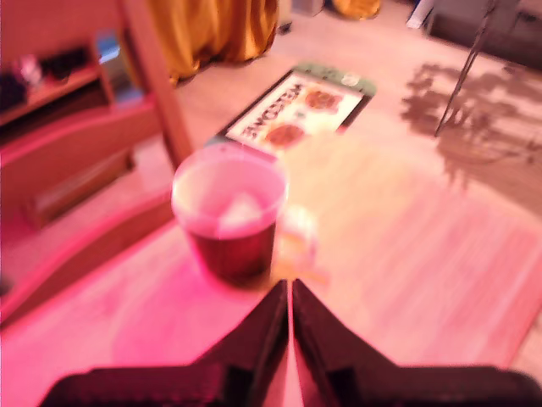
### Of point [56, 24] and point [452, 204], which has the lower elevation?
point [452, 204]

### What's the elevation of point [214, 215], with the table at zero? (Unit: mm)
29

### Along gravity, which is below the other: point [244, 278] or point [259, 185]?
point [244, 278]

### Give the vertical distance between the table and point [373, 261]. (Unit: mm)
0

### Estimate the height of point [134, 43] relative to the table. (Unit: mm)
81

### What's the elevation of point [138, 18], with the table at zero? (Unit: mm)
102

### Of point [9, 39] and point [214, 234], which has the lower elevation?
point [214, 234]

